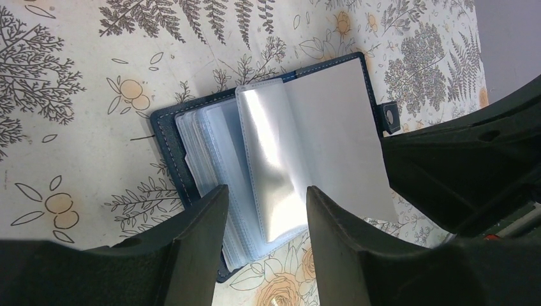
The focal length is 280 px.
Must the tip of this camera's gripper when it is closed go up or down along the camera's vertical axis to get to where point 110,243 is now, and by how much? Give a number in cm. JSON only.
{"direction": "down", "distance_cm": 2.3}

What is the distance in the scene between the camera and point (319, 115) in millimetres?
163

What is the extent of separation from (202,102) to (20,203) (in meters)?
0.093

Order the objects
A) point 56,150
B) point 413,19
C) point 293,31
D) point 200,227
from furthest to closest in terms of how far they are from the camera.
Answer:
point 413,19 > point 293,31 > point 56,150 > point 200,227

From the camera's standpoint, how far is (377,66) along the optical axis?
0.264 m

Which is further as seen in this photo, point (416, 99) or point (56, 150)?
point (416, 99)

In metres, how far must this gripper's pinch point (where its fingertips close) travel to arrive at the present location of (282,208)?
0.016

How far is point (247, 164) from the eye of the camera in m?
0.149

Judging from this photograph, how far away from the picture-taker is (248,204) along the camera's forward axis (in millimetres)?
152

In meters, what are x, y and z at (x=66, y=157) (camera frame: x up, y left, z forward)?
(-0.001, 0.091, 0.120)

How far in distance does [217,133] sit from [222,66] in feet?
0.166

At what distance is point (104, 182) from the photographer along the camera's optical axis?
0.129 meters

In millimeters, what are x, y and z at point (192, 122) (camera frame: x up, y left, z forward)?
(17, 40, 139)

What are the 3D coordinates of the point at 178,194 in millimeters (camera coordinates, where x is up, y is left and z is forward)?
(-21, 50, 149)

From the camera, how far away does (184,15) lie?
0.500ft

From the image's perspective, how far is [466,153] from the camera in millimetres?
153

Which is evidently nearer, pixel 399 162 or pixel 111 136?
pixel 111 136

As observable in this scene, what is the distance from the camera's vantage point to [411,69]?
303 millimetres

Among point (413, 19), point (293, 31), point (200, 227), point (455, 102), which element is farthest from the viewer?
point (455, 102)

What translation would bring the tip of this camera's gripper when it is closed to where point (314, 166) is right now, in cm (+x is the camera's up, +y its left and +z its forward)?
(1.2, -2.9, 2.1)

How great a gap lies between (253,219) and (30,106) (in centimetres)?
11.4

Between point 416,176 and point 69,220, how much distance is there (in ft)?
0.634

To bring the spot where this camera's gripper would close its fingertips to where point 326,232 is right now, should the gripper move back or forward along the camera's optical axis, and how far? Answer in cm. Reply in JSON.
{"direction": "back", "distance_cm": 5.4}

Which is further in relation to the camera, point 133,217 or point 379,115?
point 379,115

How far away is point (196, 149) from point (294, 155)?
2.11 inches

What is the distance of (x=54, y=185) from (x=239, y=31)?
0.427ft

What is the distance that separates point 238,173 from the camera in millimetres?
147
